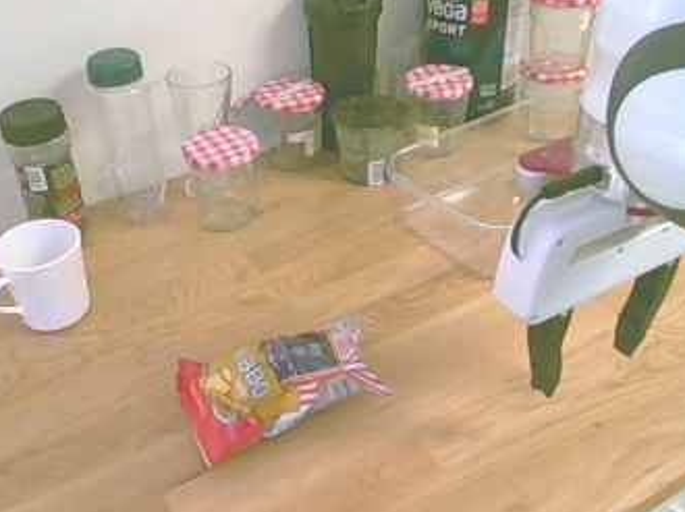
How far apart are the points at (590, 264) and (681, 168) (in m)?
0.174
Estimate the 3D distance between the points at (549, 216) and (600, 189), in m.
0.040
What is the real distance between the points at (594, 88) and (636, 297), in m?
0.199
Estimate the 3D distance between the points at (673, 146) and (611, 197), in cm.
15.1
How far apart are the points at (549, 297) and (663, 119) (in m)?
0.185
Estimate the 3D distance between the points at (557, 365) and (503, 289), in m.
0.096
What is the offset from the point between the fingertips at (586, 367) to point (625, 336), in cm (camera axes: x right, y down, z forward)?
3.4, -2.4, 0.8
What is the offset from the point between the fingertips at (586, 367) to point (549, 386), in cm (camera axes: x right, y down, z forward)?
-3.9, 1.0, -3.1
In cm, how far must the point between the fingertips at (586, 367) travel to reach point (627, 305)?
5.8
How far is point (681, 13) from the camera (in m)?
0.430
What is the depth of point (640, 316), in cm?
62.0
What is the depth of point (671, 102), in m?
0.353
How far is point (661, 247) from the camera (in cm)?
55.8
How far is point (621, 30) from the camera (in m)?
0.455
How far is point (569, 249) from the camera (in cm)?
50.5
